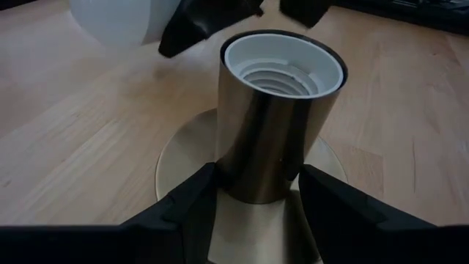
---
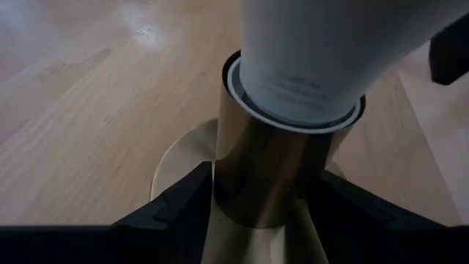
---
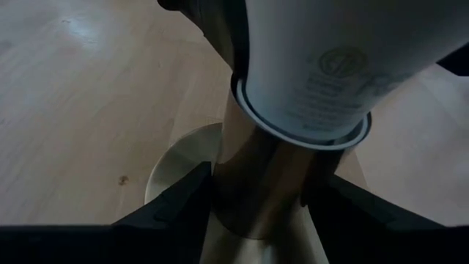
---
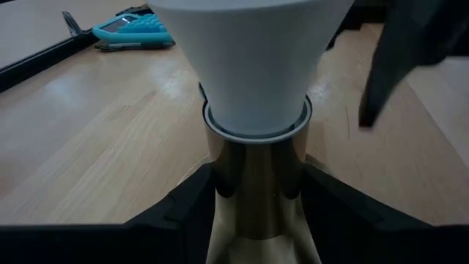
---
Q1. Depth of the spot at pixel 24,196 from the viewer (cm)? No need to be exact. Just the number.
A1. 17

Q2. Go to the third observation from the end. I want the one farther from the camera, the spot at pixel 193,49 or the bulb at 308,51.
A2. spot at pixel 193,49

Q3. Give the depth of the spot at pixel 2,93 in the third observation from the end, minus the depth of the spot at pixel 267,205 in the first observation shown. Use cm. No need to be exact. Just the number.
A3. 5

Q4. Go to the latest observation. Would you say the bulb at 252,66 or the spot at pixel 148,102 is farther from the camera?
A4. spot at pixel 148,102

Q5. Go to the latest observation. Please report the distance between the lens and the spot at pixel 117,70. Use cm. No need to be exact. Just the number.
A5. 33

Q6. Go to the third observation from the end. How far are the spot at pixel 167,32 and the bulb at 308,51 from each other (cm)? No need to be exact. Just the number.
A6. 23

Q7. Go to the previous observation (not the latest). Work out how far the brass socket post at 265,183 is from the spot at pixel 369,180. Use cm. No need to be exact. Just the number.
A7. 12

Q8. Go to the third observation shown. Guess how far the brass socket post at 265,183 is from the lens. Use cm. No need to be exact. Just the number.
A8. 8

